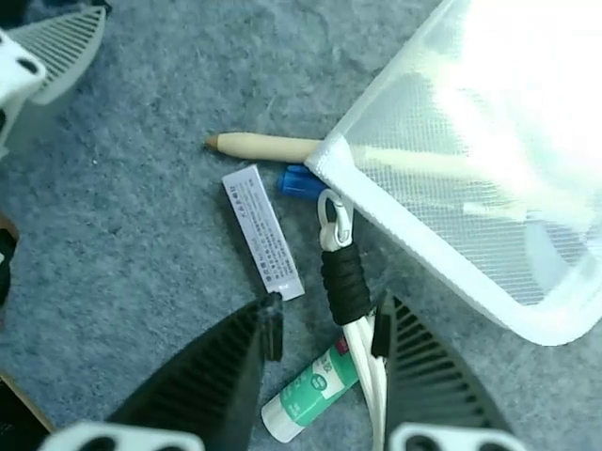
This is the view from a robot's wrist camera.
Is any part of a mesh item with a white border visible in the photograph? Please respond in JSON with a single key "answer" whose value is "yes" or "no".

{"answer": "yes"}

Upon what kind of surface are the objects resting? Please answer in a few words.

A mottled grey-blue, felt-like surface

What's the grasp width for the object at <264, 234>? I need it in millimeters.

16

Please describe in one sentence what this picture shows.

The picture shows a gripper with dark, ridged fingers above a green and white glue stick, a white cord with a black wrapped section, a small white printed box, and a white-edged mesh item covering part of a cream-coloured stick and a blue-capped object.

